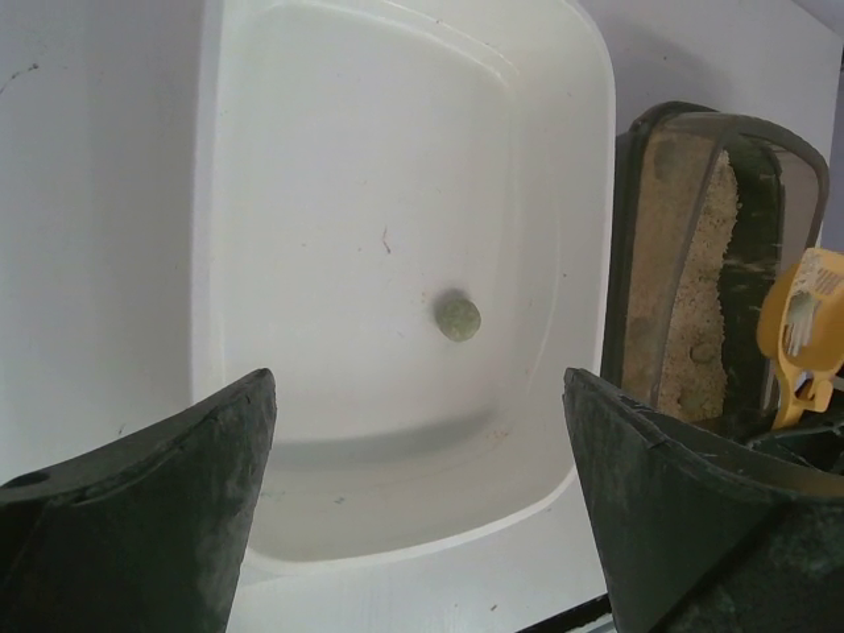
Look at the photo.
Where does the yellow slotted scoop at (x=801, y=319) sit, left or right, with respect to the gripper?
right
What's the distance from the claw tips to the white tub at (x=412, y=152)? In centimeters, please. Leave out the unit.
25.5
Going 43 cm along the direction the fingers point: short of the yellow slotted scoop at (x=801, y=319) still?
no
